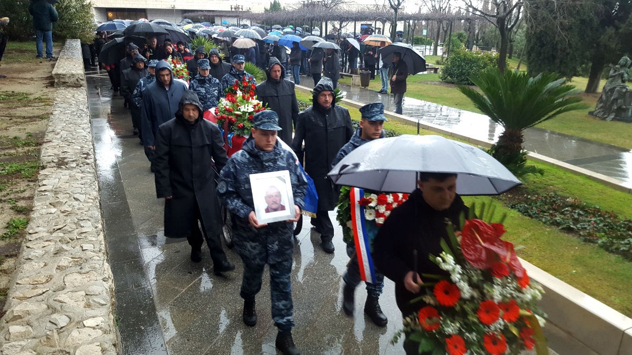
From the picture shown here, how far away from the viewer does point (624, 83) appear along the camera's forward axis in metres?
13.9

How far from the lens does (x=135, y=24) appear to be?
12.6 meters

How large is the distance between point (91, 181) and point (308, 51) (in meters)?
20.1

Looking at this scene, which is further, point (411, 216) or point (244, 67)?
point (244, 67)

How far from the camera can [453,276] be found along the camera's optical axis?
7.10 feet

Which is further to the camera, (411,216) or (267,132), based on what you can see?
(267,132)

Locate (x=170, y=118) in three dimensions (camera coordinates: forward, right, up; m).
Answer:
(7.17, -2.23, 0.90)

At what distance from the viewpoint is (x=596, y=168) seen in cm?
902

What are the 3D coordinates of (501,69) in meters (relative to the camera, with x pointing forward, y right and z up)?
(18.62, 7.36, 4.31)

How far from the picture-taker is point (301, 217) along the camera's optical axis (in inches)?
255

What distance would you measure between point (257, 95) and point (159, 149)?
9.33 feet

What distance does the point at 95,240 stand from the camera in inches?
155

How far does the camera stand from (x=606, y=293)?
4.48 meters

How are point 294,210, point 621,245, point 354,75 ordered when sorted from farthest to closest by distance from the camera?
point 354,75 > point 621,245 > point 294,210

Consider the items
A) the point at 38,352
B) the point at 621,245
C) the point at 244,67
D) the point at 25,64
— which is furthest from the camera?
the point at 25,64

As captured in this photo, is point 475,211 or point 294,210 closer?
point 475,211

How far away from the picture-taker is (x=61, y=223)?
417cm

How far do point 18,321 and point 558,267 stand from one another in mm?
4883

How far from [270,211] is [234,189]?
0.44m

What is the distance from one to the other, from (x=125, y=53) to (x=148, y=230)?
8217 mm

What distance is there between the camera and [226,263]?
5.11m

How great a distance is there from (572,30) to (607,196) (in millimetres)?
13299

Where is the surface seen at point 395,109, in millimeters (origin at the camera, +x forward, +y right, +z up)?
(14766, 2498, 2158)
